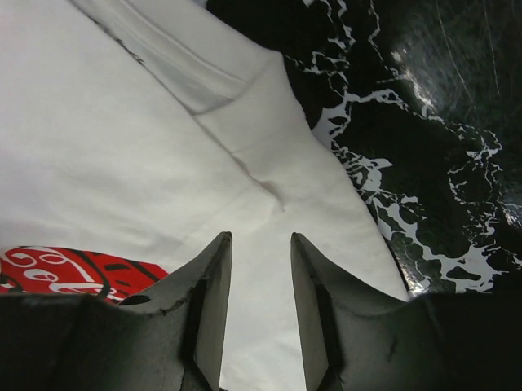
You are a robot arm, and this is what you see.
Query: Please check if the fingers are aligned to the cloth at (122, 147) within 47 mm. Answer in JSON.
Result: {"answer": false}
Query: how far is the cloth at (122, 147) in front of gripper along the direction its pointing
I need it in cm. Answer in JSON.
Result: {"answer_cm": 5.9}
